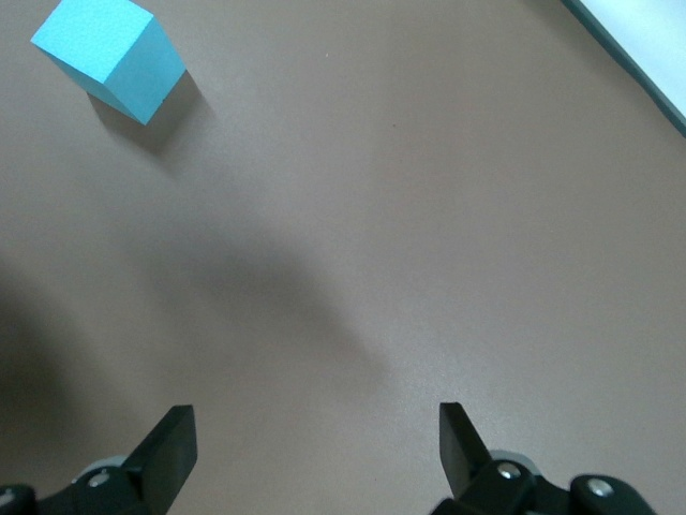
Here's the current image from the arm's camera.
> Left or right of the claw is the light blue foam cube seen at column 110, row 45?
Left.
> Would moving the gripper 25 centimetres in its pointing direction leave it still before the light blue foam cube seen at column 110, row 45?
No.
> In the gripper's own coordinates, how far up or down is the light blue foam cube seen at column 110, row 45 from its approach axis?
18.7 centimetres up.
